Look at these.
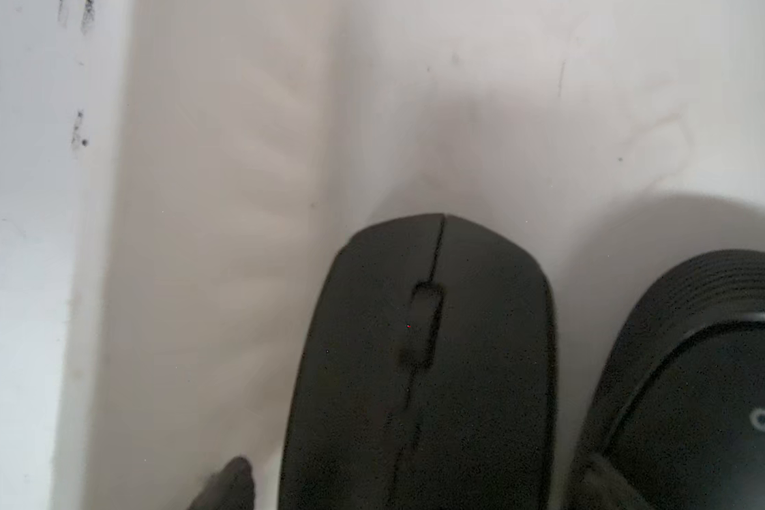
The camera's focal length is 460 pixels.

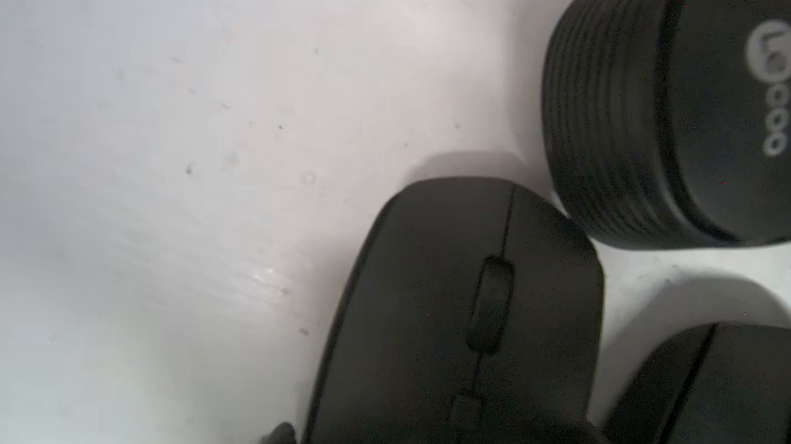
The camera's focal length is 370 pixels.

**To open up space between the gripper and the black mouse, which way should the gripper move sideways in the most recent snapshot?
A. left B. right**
A

